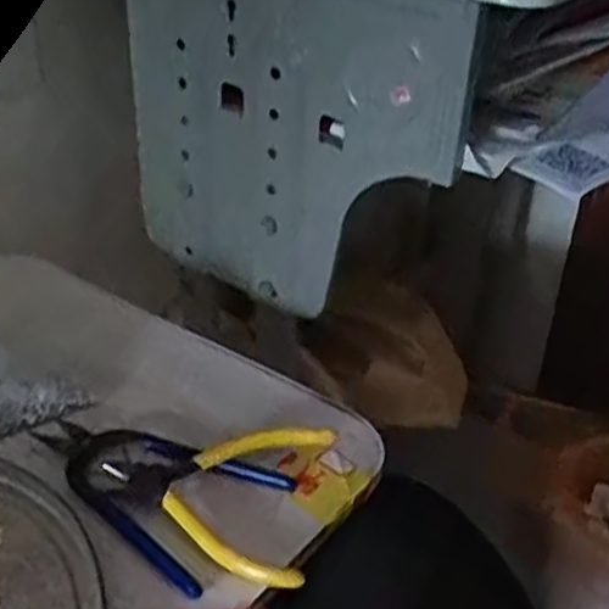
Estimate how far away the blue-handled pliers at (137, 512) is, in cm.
44.6
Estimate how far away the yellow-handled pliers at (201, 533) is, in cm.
43.8
